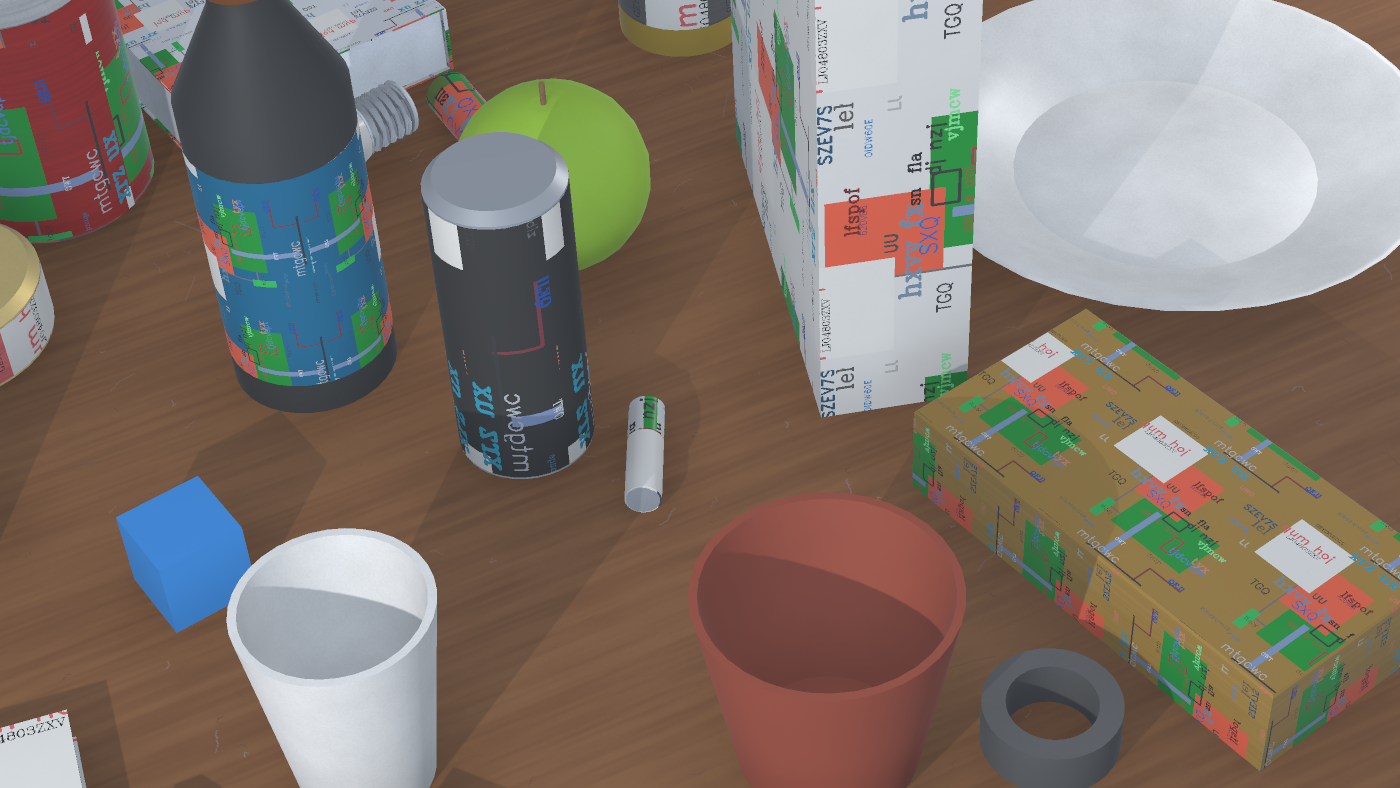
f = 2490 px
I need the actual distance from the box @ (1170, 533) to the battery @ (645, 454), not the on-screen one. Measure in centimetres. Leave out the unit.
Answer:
20.3
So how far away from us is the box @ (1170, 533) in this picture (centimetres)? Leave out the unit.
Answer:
87.3
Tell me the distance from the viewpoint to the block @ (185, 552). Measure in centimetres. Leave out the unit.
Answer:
89.6
